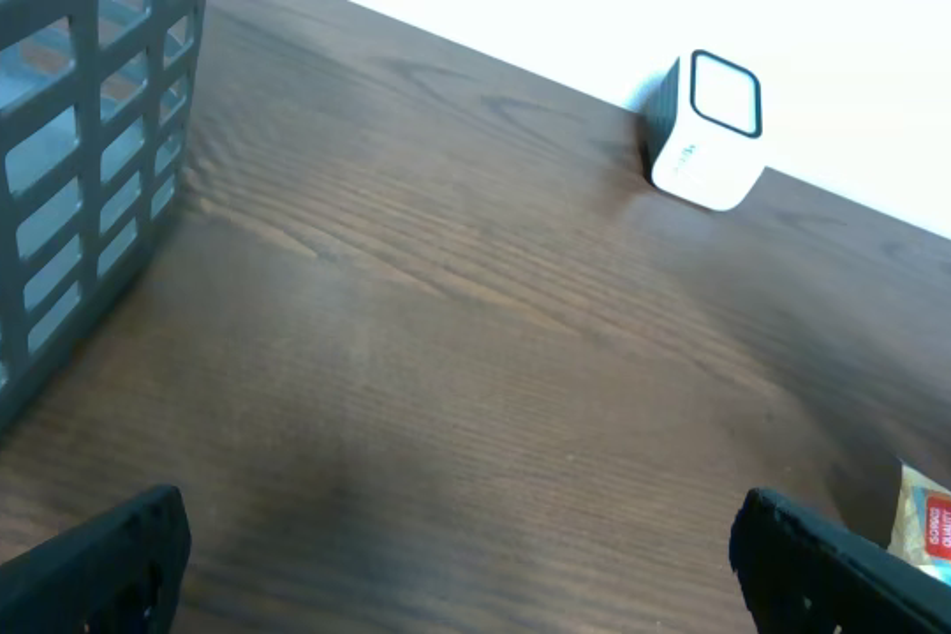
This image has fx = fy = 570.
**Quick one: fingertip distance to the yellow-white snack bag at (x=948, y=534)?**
32.0 cm

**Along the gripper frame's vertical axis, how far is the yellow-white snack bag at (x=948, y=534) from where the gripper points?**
down 15.0 cm

